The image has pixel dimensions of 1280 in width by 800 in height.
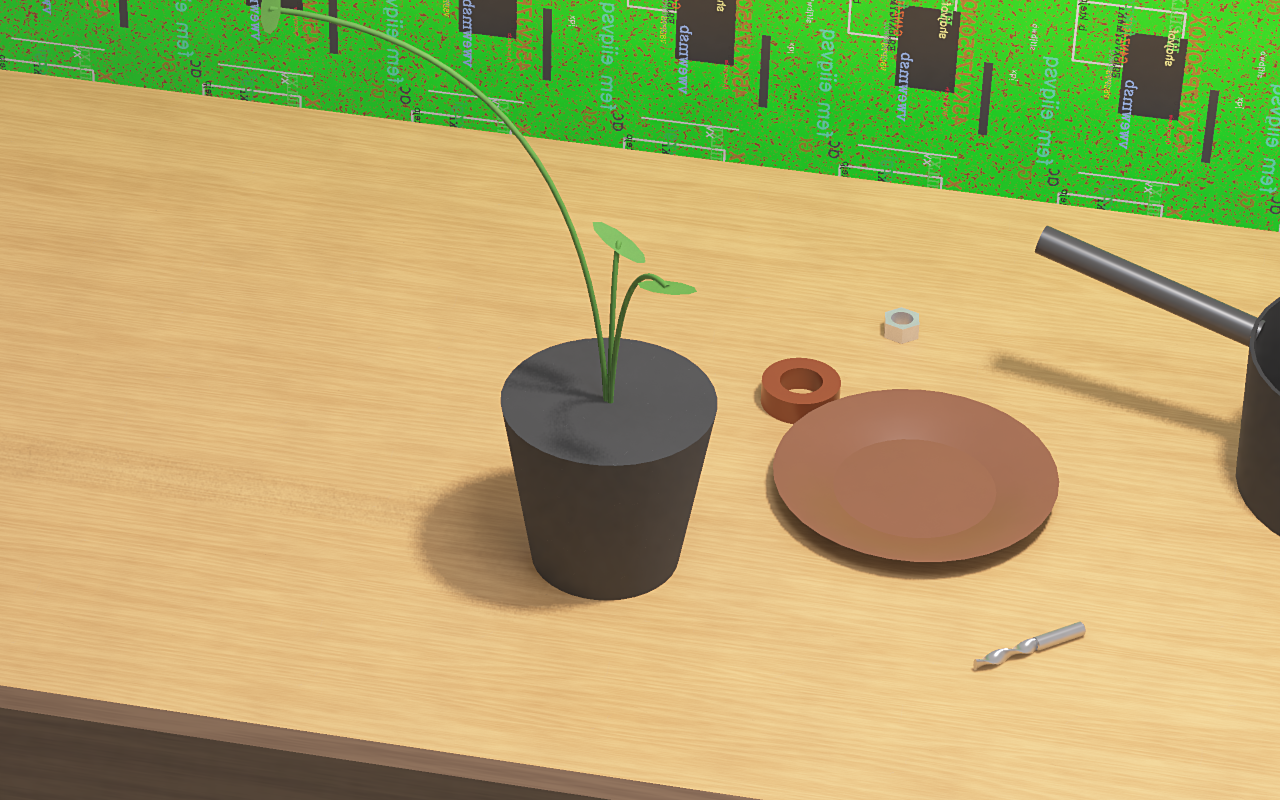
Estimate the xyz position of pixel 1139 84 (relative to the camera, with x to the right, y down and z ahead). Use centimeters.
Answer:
(40.3, -25.5, 322.2)

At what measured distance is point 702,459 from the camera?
2.724 m

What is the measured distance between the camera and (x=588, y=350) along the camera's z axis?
2.772 m

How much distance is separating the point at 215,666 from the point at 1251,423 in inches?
29.61

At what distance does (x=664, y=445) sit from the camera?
2.685 meters

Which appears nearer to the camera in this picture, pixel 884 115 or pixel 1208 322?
pixel 1208 322

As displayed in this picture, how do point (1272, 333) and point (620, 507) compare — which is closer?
point (620, 507)

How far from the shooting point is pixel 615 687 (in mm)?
2687

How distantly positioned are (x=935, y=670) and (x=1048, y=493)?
20.1 cm

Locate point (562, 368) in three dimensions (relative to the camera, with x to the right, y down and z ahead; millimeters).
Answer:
(-53, -22, 2753)

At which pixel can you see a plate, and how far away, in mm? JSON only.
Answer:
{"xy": [916, 475], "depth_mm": 2880}

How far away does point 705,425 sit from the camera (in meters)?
2.704

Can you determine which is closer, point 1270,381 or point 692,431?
point 692,431

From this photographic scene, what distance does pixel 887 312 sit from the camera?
302.9cm

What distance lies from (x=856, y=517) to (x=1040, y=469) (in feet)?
0.467

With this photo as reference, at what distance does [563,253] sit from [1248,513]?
58.7 centimetres

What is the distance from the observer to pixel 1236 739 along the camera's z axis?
8.725ft

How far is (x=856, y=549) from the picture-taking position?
9.143 feet
